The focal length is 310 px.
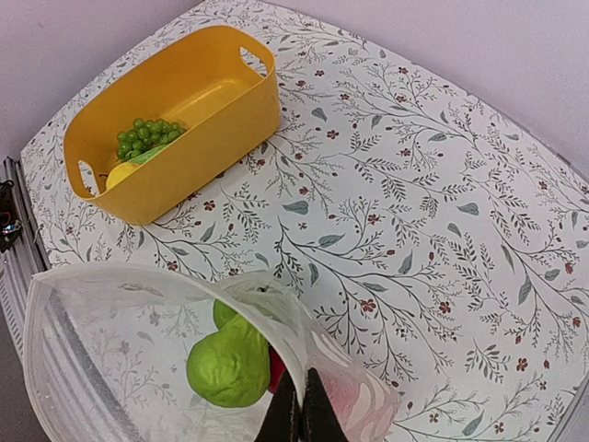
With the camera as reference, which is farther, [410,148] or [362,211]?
[410,148]

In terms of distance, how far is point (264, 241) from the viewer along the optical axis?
38.4 centimetres

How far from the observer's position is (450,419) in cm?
26.7

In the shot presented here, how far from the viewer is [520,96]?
384mm

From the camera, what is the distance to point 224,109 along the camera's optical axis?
33.2cm

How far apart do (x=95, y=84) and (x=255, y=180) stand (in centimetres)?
55.6

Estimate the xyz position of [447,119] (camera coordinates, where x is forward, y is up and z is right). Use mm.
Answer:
(427, 153, 234)

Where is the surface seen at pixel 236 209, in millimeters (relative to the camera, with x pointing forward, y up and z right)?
(409, 12, -79)

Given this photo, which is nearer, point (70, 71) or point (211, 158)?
point (211, 158)

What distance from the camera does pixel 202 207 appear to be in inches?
16.42

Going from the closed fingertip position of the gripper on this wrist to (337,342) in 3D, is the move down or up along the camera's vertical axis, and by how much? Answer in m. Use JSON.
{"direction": "down", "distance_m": 0.082}

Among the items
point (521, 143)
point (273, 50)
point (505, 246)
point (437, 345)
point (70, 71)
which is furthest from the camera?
point (70, 71)

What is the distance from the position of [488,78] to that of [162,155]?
1.628 ft

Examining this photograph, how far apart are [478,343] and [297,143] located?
1.162ft

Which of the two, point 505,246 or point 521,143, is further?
point 521,143

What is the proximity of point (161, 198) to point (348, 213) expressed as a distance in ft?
0.781

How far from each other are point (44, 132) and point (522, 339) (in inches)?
39.42

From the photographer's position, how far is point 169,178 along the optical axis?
1.173ft

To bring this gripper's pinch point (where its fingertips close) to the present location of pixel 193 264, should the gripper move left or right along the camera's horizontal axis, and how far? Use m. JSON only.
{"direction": "left", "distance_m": 0.132}

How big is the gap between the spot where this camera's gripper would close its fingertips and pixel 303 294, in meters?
0.260

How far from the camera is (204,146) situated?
1.175 feet

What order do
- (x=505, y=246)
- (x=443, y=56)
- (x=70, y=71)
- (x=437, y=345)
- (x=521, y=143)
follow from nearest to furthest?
1. (x=437, y=345)
2. (x=505, y=246)
3. (x=521, y=143)
4. (x=443, y=56)
5. (x=70, y=71)

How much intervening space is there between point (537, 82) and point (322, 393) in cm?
51.1

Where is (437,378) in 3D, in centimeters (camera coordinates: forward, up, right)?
(28.9, -17.4, 15.6)

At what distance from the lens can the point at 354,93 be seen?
469mm

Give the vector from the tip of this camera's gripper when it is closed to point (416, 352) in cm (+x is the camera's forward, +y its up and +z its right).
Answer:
(21.2, -9.4, 13.1)

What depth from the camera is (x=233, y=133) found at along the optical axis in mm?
376
